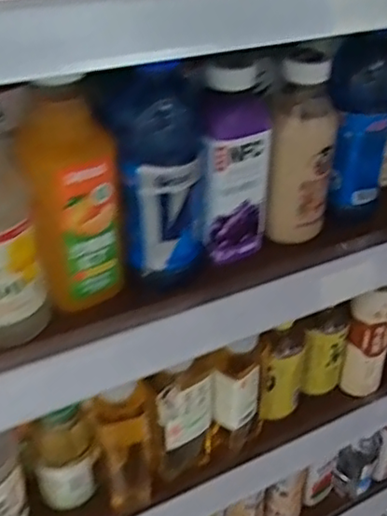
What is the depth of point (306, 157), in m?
0.535
